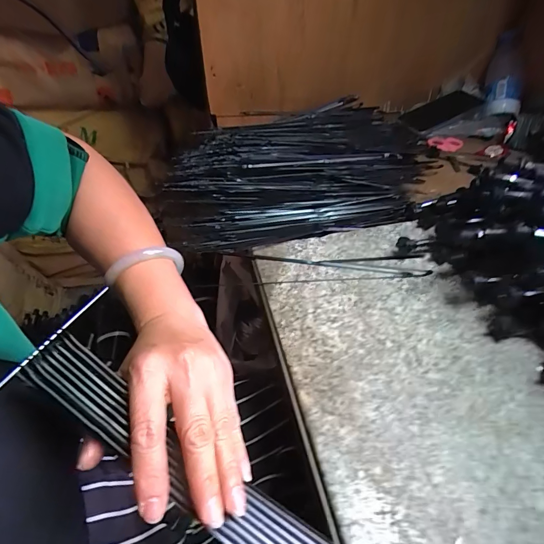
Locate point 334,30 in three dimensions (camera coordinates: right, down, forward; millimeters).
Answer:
(135, -520, 768)

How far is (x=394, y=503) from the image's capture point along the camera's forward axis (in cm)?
24.9

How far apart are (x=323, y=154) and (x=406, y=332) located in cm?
30.7

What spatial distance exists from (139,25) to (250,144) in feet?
2.58

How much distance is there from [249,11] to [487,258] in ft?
1.87

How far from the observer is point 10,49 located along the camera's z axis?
85.1 centimetres

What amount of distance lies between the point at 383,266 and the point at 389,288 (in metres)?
0.03

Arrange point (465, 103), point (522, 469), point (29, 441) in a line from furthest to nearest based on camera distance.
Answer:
point (465, 103)
point (522, 469)
point (29, 441)

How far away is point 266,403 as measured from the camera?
45.0 cm

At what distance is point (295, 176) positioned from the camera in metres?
0.51

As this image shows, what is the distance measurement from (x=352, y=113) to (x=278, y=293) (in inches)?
15.84

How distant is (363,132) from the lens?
1.866 ft

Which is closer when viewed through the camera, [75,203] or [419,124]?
[75,203]

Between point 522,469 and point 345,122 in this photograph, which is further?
point 345,122

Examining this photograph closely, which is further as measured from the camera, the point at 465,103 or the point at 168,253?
the point at 465,103

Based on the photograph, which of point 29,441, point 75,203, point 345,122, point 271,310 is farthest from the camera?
point 345,122

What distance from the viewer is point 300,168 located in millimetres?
514

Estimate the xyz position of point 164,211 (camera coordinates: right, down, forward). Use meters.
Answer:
(-0.139, -0.078, 0.460)

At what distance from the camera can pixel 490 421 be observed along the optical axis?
28.9 centimetres

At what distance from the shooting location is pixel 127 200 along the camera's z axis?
33.2cm

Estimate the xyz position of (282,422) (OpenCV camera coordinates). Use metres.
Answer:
(0.012, 0.181, 0.429)

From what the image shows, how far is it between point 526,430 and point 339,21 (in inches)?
30.61

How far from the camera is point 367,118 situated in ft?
1.96
